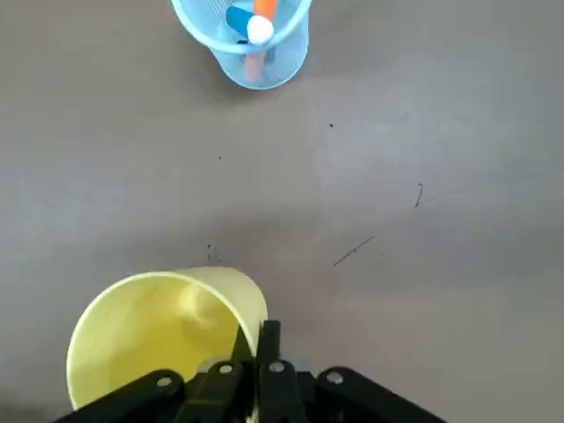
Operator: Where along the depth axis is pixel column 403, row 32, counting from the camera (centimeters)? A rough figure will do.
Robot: Around 29cm.
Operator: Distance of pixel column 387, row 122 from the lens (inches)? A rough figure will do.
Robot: Around 12in.
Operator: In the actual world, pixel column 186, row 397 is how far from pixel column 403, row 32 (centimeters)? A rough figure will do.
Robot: Around 31cm.
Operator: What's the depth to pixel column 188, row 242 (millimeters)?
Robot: Around 328mm.
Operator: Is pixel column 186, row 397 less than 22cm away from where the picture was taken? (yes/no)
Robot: Yes.
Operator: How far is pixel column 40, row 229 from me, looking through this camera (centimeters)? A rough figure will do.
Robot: Around 34cm.
